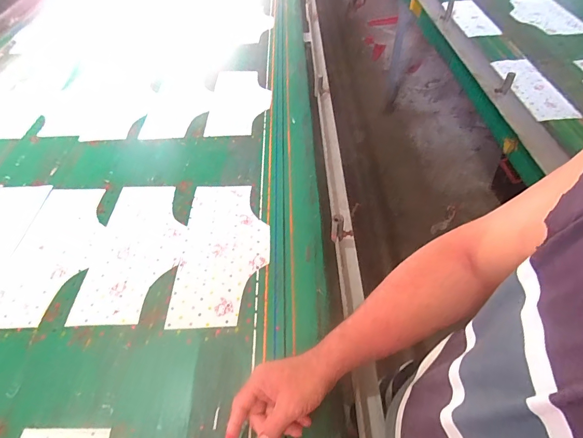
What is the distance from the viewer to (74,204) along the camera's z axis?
2.577 ft

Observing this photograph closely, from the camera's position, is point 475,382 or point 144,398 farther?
point 144,398

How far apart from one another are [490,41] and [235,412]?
4.808 ft

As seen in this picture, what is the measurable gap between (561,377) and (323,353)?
27.1 cm

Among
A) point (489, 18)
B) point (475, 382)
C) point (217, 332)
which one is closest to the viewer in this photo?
point (475, 382)

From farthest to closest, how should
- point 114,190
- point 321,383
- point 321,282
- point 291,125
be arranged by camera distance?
1. point 291,125
2. point 114,190
3. point 321,282
4. point 321,383

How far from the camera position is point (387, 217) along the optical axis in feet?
7.536

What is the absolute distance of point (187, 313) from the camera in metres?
0.600

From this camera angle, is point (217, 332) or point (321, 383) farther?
point (217, 332)

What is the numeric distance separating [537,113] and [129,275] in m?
1.129

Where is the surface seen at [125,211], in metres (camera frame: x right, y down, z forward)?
(-0.360, -0.016, 0.764)

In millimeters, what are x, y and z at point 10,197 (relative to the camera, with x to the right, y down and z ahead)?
(-647, -49, 811)

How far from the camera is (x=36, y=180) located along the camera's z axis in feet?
2.753

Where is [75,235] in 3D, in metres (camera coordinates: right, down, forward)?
(-0.442, 0.035, 0.724)

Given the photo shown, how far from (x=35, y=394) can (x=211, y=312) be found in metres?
0.276

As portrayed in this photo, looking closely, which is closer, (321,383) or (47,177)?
(321,383)

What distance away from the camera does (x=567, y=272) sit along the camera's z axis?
24.2 centimetres

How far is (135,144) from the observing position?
0.905 m

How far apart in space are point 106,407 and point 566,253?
1.916ft

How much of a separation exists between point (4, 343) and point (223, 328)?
1.181 ft

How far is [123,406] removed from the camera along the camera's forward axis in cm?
51.0

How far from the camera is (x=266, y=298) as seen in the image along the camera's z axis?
61.2cm

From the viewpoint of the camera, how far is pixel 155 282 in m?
0.647
